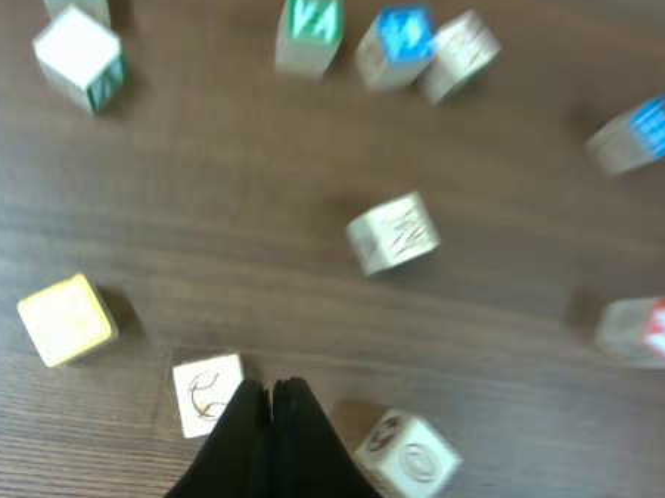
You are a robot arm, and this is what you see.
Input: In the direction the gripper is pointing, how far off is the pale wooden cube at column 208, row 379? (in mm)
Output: 89 mm or so.
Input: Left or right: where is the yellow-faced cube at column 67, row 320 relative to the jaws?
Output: Left, I think.
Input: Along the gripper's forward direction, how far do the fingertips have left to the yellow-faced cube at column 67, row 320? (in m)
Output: Around 0.095 m to go.
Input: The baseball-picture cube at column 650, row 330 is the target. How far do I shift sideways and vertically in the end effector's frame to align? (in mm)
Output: Go 205 mm to the right and 89 mm down.
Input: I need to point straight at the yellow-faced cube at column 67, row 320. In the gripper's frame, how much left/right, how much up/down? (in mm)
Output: The sideways and vertical offset from the gripper's axis to the yellow-faced cube at column 67, row 320 is 89 mm to the left and 51 mm down.
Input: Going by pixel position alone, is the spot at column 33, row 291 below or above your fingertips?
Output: The spot at column 33, row 291 appears above the fingertips in the image.
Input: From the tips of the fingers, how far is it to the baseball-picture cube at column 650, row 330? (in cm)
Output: About 26.3 cm.
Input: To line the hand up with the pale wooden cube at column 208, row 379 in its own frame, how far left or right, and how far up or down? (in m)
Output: The sideways and vertical offset from the gripper's axis to the pale wooden cube at column 208, row 379 is 0.029 m to the left and 0.077 m down.
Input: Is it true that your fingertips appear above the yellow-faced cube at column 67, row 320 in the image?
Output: No.
